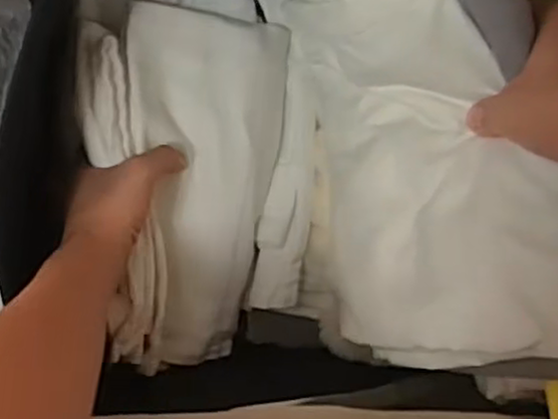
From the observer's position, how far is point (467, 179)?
37.8 centimetres

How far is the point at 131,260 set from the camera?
0.46m

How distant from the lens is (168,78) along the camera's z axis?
498 mm

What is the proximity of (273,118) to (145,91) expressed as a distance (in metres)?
0.10

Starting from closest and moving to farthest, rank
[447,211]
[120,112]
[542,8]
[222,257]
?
[542,8]
[447,211]
[120,112]
[222,257]

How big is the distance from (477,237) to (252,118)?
20.0 centimetres

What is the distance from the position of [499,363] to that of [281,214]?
0.20 metres

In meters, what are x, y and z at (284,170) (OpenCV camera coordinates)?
(0.003, -0.029, 0.539)

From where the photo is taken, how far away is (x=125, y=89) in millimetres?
469

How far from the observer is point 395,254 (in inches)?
15.79

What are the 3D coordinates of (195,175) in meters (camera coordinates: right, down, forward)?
(-0.059, -0.024, 0.507)

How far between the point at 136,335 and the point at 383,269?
0.537ft

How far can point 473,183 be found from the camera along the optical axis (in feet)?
1.23

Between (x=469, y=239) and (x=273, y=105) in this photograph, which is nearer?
(x=469, y=239)

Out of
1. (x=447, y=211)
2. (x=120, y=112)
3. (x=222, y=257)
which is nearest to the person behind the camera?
(x=447, y=211)

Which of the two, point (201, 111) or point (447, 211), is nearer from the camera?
point (447, 211)

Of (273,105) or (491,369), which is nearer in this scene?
(491,369)

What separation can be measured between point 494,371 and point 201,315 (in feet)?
0.69

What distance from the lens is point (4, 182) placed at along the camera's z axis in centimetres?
37.0

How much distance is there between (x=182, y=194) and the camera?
0.51 metres

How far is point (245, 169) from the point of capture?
0.51 meters

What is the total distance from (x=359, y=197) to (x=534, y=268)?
108 millimetres

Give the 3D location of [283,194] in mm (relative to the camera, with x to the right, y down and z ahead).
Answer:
(3, -11, 539)
